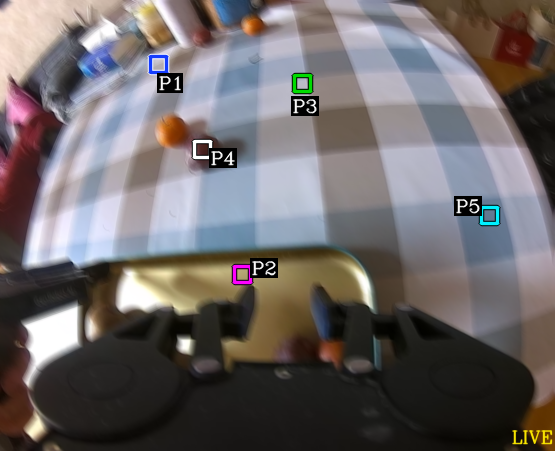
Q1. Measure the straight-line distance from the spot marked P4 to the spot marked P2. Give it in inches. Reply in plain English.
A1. Somewhere around 5.3 in.

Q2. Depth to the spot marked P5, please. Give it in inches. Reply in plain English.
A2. Roughly 7.7 in.

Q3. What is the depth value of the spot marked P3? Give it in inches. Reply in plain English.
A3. Looks like 11.5 in.

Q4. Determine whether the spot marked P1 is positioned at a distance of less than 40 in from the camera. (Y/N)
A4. Y

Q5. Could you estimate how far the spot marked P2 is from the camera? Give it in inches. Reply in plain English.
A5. It's roughly 8.9 in from the lens.

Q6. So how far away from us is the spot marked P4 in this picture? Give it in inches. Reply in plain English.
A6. It's roughly 10.0 in from the lens.

